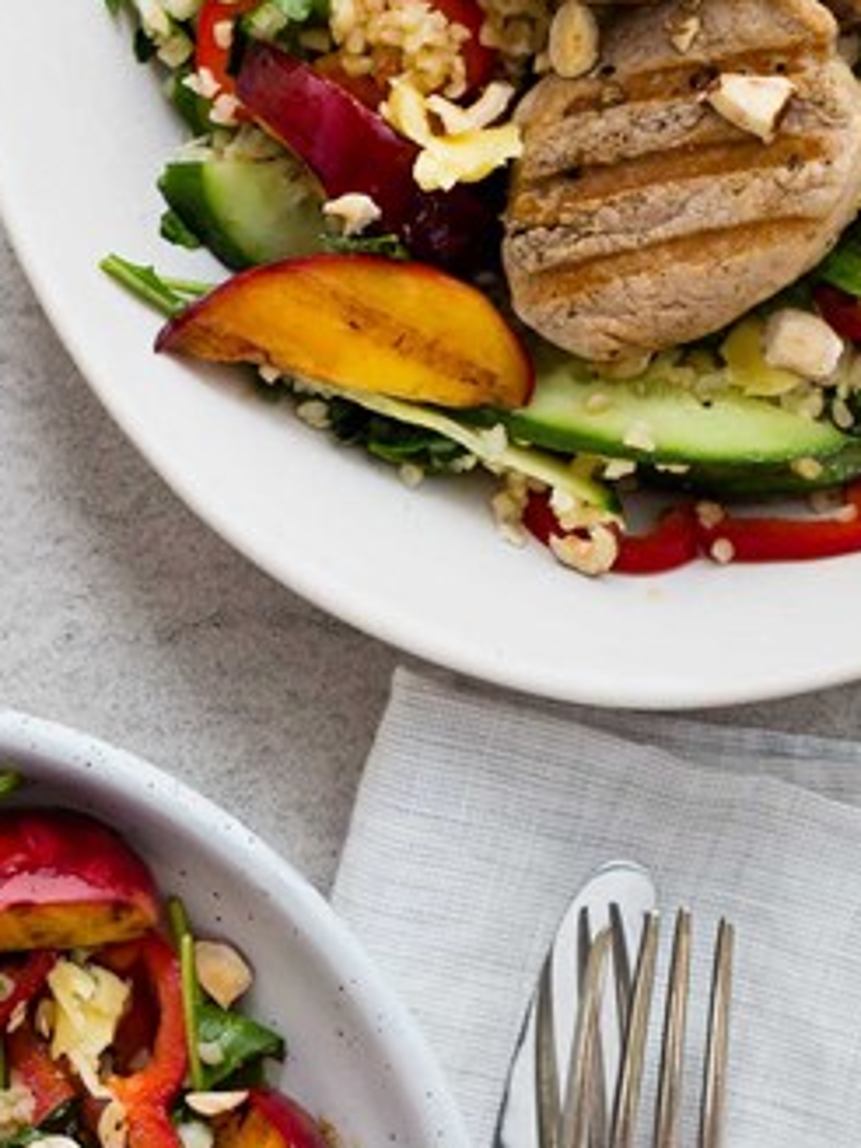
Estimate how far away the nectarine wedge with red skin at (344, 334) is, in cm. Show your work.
Opposite edges: (166, 322), (535, 388)
True size: about 5.7 cm
Size in pixels = sqrt((535 - 166)^2 + (388 - 322)^2) = 375 px
Focal length: about 4570 px
Distance = focal length * true size / size in pixels = 4570 * 5.7 / 375 = 69.5 cm
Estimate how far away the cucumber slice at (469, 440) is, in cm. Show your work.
Opposite edges: (370, 393), (610, 513)
True size: about 4.1 cm
Size in pixels = sqrt((610 - 370)^2 + (513 - 393)^2) = 268 px
Distance = focal length * true size / size in pixels = 4570 * 4.1 / 268 = 69.9 cm
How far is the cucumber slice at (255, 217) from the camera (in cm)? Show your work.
Opposite edges: (168, 226), (331, 226)
True size: about 2.5 cm
Size in pixels = 331 - 168 = 163 px
Distance = focal length * true size / size in pixels = 4570 * 2.5 / 163 = 70.1 cm
